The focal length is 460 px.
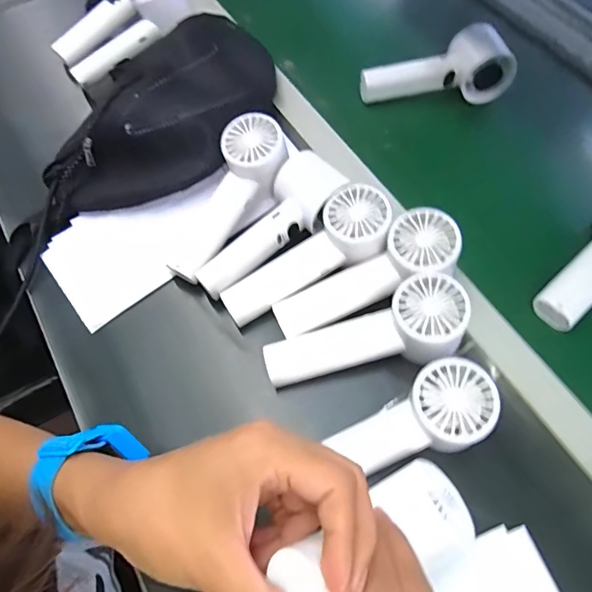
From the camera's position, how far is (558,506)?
33.5 cm

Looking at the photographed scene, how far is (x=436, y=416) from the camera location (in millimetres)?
297

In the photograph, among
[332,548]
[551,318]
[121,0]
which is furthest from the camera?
[121,0]

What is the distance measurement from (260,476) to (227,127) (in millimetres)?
314

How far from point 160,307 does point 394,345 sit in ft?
0.680

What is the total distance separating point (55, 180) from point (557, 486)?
508 millimetres

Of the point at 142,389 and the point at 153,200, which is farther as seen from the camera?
the point at 153,200

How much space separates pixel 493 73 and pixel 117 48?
0.412 meters

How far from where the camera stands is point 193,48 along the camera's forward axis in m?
0.471

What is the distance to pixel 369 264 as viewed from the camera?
0.377 metres

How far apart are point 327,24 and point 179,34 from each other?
1.447 ft

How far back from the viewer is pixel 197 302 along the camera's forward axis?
1.352 ft

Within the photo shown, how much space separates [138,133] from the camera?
42.8 centimetres

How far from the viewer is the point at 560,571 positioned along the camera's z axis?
1.063ft

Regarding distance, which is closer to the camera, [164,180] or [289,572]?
[289,572]

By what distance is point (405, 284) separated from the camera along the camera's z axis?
0.338m

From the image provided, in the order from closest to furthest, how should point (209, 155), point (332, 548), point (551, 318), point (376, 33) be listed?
point (332, 548), point (551, 318), point (209, 155), point (376, 33)

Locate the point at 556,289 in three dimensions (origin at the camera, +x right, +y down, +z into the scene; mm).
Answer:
(213, -6, 374)

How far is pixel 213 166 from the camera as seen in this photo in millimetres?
439

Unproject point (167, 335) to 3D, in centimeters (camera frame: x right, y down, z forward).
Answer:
(-11.2, 3.4, 40.3)

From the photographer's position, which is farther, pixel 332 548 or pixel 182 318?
pixel 182 318

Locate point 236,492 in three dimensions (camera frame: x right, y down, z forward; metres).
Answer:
(-0.024, 0.078, 0.183)
